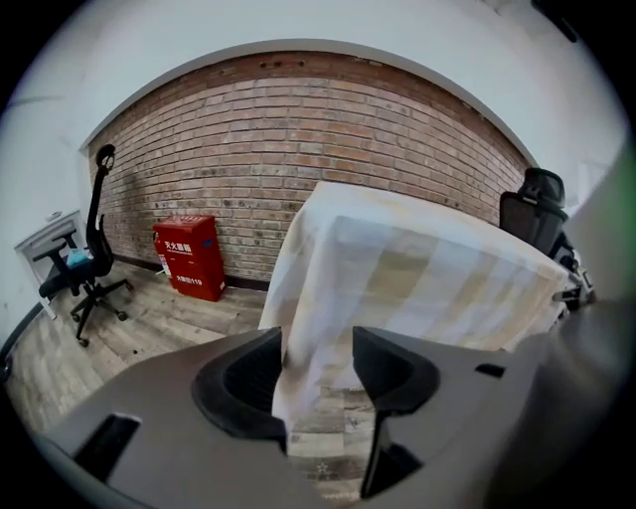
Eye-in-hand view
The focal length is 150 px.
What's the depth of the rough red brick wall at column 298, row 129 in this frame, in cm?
About 60.3 centimeters.
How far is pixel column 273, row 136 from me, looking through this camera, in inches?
Somewhere near 24.2 inches.
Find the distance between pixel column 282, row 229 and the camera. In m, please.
It's 0.841 meters away.
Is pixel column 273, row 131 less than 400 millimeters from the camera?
No
